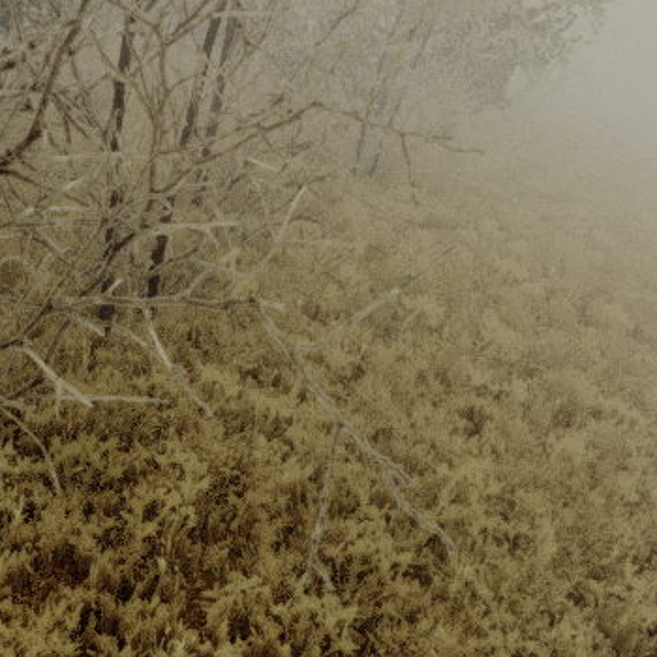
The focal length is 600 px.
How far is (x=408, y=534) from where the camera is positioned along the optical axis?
5.34m

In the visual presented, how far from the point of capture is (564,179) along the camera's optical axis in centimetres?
1809

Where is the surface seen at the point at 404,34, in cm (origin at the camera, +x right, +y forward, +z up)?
(156, 1164, 604)

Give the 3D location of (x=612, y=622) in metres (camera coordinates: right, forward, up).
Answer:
(2.32, 5.25, -2.35)

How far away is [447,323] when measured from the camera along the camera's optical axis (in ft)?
28.1

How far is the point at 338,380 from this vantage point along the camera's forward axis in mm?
7172

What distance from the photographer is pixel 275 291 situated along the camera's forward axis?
796 cm

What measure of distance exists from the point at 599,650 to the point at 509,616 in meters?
1.01

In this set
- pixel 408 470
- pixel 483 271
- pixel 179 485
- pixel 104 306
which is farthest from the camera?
pixel 483 271

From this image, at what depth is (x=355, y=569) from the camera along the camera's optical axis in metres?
4.80

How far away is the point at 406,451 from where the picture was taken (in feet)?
19.9

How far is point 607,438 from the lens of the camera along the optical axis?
264 inches

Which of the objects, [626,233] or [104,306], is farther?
[626,233]

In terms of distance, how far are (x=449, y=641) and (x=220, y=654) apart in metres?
1.50

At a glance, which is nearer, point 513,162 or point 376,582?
point 376,582

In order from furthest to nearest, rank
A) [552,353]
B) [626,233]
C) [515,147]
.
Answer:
[515,147]
[626,233]
[552,353]

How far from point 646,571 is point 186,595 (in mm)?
3950

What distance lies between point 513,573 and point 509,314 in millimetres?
4650

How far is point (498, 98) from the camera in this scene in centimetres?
1993

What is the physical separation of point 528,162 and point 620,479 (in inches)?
526

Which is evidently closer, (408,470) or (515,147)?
(408,470)

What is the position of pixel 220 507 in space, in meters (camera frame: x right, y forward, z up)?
(-0.88, 5.09, -1.42)

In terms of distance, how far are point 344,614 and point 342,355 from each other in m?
3.44
